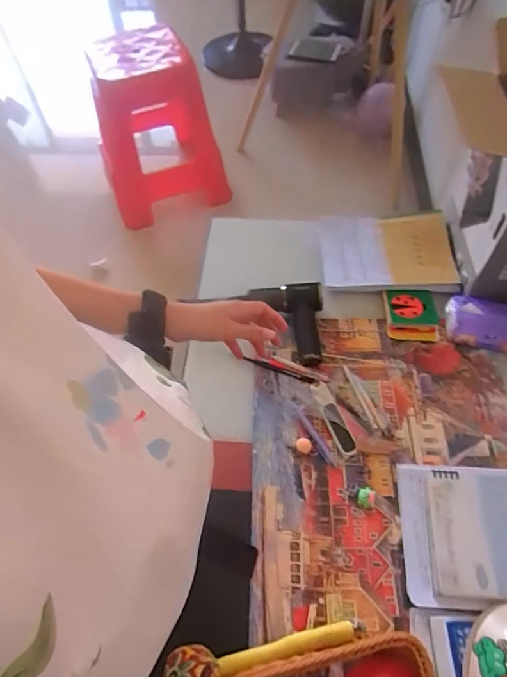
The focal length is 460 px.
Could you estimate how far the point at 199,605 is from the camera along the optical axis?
844mm

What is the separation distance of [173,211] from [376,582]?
1.310 metres

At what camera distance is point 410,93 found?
1.684m

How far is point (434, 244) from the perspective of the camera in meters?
1.030

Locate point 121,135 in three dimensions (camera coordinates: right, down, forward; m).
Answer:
(-0.422, -0.650, 1.471)

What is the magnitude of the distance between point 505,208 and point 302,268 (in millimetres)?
446

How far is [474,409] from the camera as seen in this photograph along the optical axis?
878mm

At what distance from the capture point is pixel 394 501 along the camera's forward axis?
78.8cm

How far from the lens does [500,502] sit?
0.751 m

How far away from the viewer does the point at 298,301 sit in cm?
97.4

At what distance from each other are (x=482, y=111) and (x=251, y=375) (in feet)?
2.422

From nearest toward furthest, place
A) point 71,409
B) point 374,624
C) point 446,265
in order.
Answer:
point 71,409 < point 374,624 < point 446,265

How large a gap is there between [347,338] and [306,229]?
0.292 meters

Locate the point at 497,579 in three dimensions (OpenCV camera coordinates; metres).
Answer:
(0.367, 0.362, 0.691)

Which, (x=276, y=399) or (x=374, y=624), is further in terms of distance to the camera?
(x=276, y=399)

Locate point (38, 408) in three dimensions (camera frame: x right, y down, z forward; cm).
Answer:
(-9.5, 3.1, 20.3)

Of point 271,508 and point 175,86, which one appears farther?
point 175,86

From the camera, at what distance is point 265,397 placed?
89.8 centimetres

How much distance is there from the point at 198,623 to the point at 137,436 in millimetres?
746

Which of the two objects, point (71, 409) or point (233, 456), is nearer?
point (71, 409)

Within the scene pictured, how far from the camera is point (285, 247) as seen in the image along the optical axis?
3.651 ft

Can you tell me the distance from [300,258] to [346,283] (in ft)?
0.428

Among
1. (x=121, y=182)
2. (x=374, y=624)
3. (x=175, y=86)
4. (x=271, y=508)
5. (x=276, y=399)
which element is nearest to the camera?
(x=374, y=624)
